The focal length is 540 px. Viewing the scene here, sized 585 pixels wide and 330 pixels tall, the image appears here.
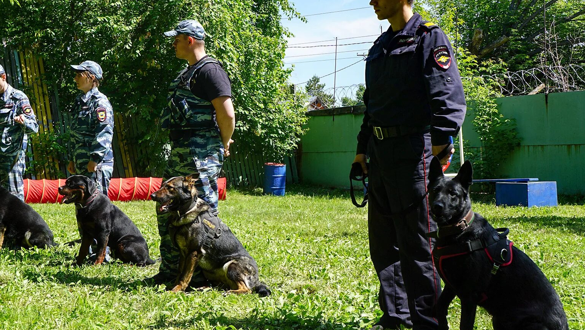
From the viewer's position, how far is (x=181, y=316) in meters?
3.62

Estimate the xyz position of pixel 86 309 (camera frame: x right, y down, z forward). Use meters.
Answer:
(-1.40, 0.98, 3.61)

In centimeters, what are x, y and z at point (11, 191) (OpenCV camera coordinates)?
(-334, 31, 624)

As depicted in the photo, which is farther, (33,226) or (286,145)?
(286,145)

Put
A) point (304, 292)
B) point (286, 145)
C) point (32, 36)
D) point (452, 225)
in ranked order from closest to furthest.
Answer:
point (452, 225) → point (304, 292) → point (32, 36) → point (286, 145)

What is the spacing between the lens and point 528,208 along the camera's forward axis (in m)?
9.24

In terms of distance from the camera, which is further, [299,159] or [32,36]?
[299,159]

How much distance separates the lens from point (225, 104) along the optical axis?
13.6 feet

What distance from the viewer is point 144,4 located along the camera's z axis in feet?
37.8

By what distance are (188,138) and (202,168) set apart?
268 mm

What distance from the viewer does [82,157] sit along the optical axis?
17.5 ft

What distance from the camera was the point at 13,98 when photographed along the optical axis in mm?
6361

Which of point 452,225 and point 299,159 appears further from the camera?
point 299,159

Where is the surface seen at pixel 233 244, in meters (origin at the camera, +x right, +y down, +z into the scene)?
(-0.48, 0.66, 4.42)

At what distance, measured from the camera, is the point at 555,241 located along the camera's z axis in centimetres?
631

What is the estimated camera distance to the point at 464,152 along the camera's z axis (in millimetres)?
12174

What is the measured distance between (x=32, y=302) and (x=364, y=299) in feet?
7.90

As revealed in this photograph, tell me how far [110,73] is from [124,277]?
26.5 feet

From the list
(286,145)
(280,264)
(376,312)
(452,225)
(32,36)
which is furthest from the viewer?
(286,145)

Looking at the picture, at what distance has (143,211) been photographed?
900 centimetres

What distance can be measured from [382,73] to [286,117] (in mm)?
10838

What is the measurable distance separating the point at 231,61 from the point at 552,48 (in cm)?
1318

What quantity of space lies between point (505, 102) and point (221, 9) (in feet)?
21.2
